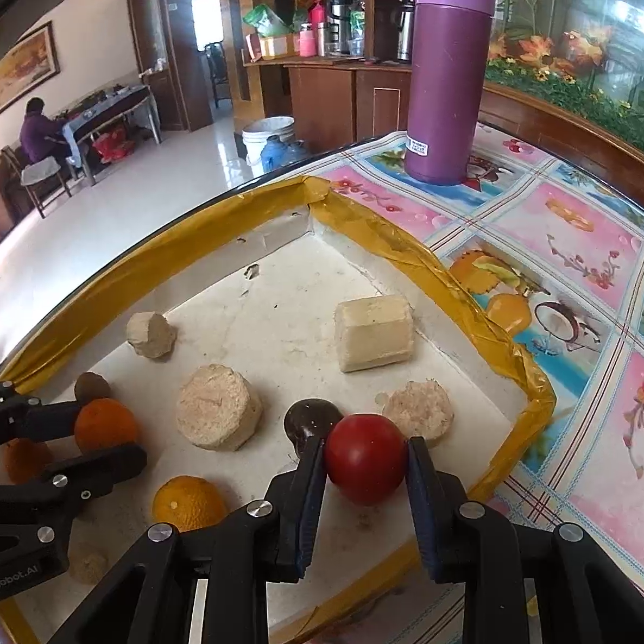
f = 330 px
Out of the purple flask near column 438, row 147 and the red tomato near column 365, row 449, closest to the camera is the red tomato.
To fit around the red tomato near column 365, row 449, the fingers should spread 0.029 meters.
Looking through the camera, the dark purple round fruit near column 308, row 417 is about 0.129 meters away.
